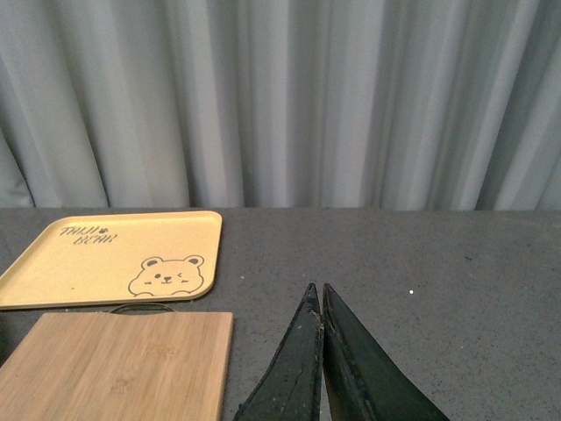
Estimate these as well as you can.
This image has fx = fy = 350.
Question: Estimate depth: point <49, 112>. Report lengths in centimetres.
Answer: About 58 cm from the camera.

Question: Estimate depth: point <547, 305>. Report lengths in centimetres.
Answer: About 46 cm from the camera.

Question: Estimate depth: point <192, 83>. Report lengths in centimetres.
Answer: About 59 cm from the camera.

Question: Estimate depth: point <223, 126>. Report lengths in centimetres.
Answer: About 63 cm from the camera.

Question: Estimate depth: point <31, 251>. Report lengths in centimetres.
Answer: About 56 cm from the camera.

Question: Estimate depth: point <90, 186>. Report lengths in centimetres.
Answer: About 67 cm from the camera.

